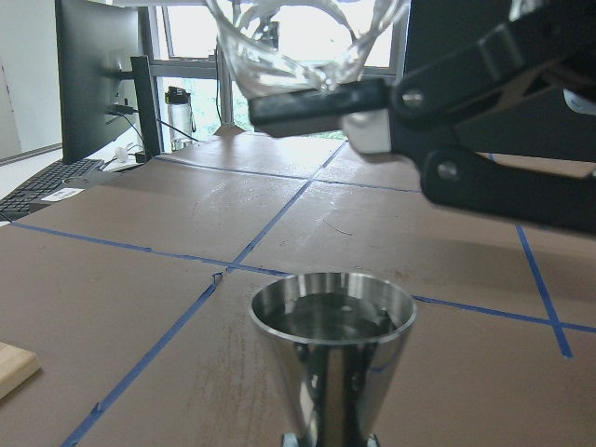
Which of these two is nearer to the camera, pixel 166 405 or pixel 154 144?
pixel 166 405

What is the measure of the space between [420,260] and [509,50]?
0.535 meters

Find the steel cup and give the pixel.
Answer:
(332, 321)

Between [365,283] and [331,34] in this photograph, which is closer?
[331,34]

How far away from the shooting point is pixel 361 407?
16.9 cm

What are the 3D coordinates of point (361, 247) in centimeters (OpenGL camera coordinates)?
(9.5, -3.2, -65.2)

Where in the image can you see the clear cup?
(298, 42)

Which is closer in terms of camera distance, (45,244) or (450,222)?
(45,244)

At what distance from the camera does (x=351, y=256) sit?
2.046 feet

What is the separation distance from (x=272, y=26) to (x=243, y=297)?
429 mm

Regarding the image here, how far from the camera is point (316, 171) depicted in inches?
39.13

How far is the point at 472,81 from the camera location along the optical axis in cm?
10.7

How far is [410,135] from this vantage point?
11.3 cm

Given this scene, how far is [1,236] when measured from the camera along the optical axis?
66.0cm

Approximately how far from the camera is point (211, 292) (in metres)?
0.532

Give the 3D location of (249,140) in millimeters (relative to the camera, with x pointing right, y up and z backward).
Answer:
(-144, 252, -1268)

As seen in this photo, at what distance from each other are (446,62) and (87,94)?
960mm

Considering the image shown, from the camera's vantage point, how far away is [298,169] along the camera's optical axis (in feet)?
3.300

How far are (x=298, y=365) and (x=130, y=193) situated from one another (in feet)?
2.498
